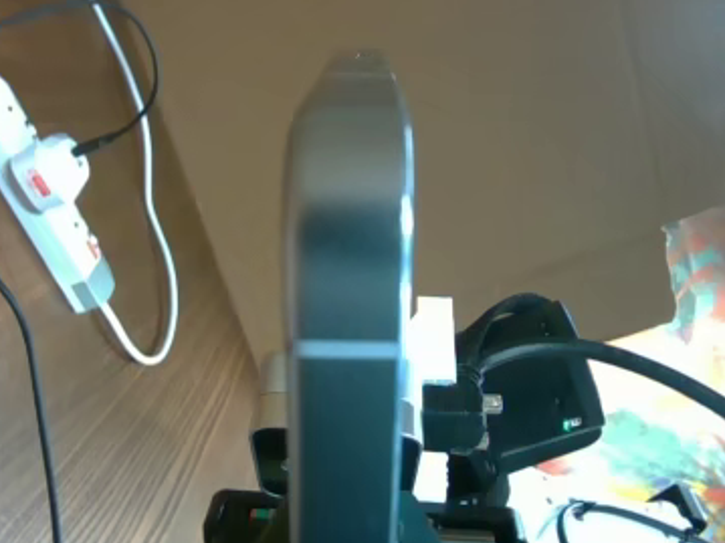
i need the depth for the spot at 701,200
Use millimeters.
Answer: 937
At what distance from the camera does the spot at 447,83 appear? Use millimeters.
Answer: 885
Find the distance between the spot at 376,535 and the camera. Use millimeters.
Answer: 59
What's the distance from my viewpoint to the spot at 247,311? Use millimeters.
Answer: 1010
How far is the spot at 419,231 away from the spot at 3,160? Use millimeters.
Answer: 572
which is deeper the spot at 3,160 or the spot at 419,231
Answer: spot at 419,231
